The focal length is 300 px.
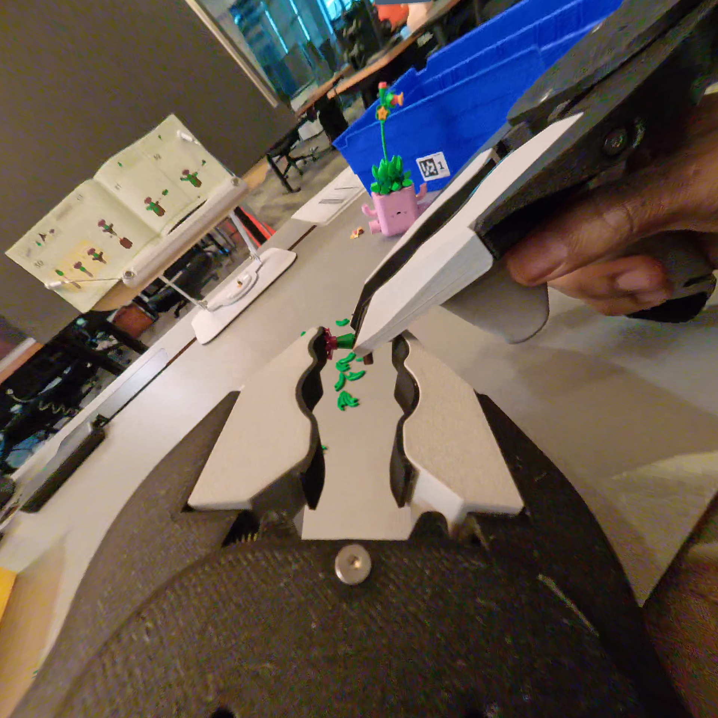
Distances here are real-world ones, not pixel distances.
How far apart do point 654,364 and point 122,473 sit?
517mm

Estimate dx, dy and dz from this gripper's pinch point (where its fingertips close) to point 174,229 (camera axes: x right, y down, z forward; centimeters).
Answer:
(-25.2, -16.2, 25.8)

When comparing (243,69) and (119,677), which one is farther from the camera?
(243,69)

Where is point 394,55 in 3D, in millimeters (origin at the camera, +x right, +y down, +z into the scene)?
(199, -1710, 1696)

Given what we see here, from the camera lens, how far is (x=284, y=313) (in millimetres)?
418

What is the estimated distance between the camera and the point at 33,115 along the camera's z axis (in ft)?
1.178

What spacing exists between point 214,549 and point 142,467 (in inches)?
15.50

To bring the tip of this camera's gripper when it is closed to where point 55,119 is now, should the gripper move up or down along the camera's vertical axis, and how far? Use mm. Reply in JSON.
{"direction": "up", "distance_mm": 276}

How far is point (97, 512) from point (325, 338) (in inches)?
15.97

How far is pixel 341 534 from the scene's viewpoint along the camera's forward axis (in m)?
0.185

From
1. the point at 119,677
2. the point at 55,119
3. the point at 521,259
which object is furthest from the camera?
the point at 55,119

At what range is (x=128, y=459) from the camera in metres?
0.388

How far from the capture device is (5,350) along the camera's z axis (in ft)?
6.051

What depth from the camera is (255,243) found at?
3566 mm

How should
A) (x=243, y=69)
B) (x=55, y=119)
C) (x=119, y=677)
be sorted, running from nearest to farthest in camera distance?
(x=119, y=677)
(x=55, y=119)
(x=243, y=69)

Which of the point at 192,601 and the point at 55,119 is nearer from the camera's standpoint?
the point at 192,601

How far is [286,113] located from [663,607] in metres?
0.605

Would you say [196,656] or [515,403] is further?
[515,403]

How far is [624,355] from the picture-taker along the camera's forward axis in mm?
165

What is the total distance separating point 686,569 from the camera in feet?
0.366

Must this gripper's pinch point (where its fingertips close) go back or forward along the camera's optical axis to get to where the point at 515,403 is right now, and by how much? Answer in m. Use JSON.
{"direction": "forward", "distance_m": 0.027}

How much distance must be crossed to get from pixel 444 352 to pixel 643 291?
0.120 m

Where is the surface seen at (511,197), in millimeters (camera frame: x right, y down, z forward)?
(43, -46, 85)

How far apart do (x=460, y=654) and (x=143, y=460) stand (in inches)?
17.26

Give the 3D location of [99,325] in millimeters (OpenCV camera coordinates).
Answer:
(-1363, -176, 1581)

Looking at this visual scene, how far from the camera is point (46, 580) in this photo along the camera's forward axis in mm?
315

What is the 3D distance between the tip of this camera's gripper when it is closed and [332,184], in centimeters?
68.4
